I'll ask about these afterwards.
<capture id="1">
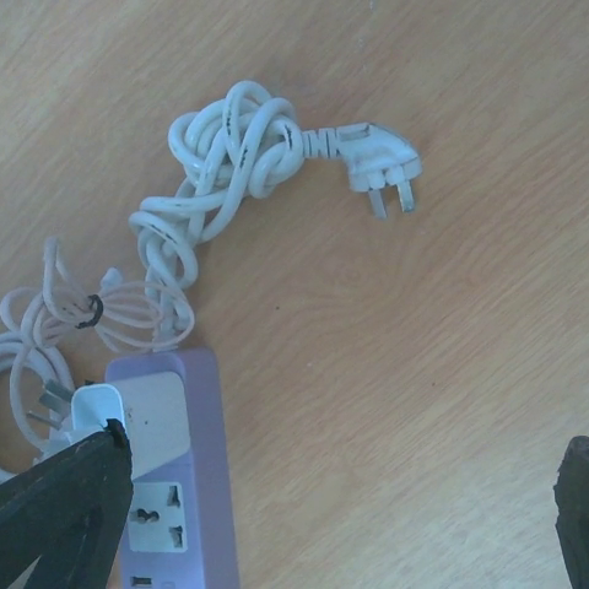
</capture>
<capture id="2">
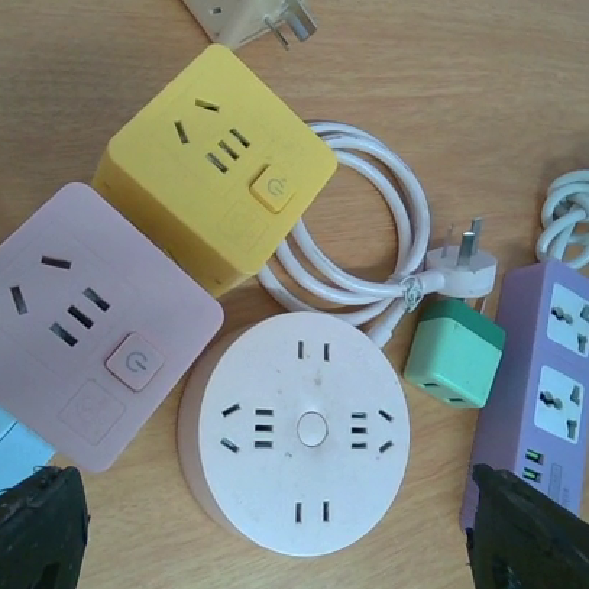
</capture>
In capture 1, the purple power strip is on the left.
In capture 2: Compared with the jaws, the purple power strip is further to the right in the image.
